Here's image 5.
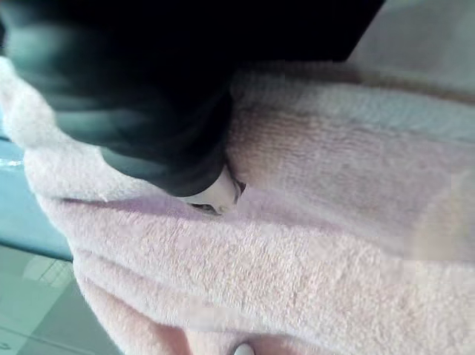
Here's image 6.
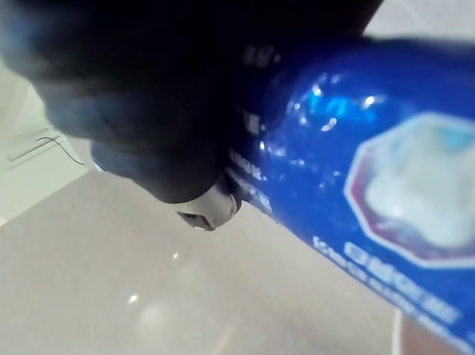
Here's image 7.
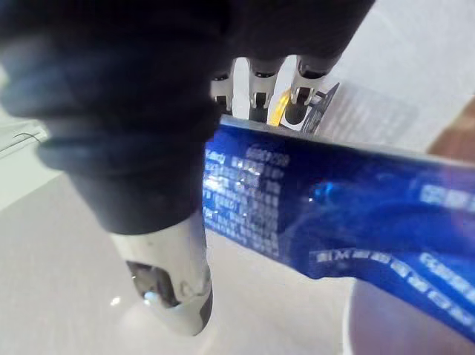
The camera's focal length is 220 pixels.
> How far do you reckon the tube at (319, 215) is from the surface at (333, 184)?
1.3 cm.
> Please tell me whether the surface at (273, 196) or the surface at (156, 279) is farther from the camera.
The surface at (273, 196).
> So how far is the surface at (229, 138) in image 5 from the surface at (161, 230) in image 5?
5.7 cm.
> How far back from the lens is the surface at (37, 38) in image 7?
3.5 cm.
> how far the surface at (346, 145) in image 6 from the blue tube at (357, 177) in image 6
0.9 cm.
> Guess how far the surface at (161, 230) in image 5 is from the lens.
10.3 cm.
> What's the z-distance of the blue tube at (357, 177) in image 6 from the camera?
5.6 cm.
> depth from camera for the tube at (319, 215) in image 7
8.4 cm.
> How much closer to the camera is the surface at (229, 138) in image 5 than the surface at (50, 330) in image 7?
40.4 cm.
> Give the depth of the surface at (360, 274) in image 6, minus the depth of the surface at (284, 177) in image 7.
-2.1 cm.
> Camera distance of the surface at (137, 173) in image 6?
7.5 cm.
